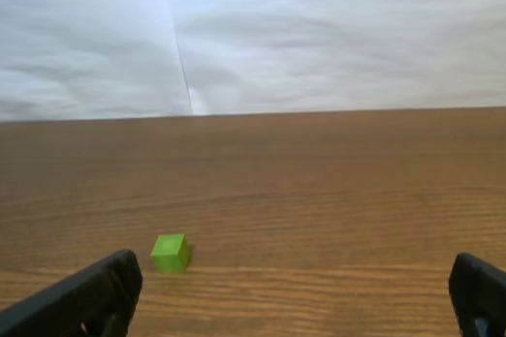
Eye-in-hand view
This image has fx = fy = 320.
The green cube is roughly four centimetres across.
The distance from the camera to the green cube is thirty-one centimetres.
